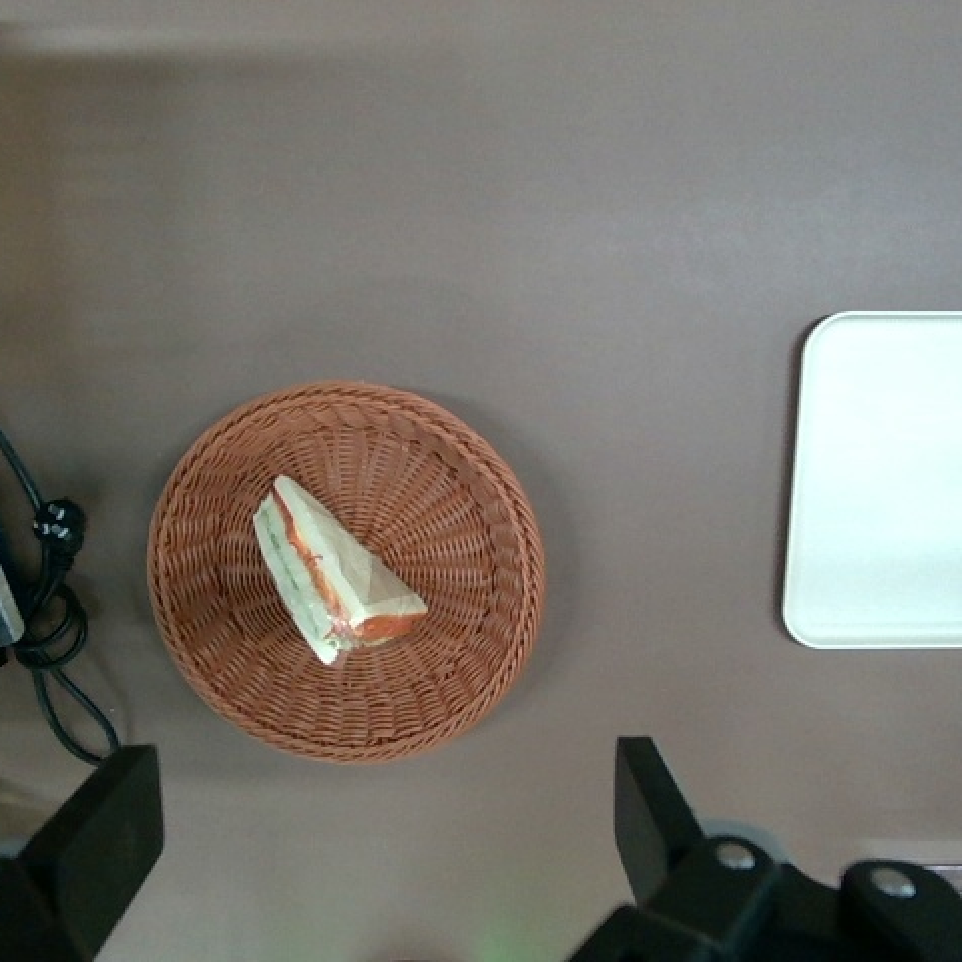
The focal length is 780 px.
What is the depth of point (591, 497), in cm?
61.2
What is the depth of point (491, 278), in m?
0.580
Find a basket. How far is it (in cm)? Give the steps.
Position in the image: (444, 699)
Edges: (147, 572), (543, 572)
Span in pixels = 543 − 147 = 396 px
Real span ≈ 29.2 cm
Distance from the camera = focal length × real span / span in pixels = 780 × 29.2 / 396 = 57.5 cm
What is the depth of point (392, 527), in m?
0.611
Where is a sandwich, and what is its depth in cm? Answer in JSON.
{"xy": [334, 577], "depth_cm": 52.6}
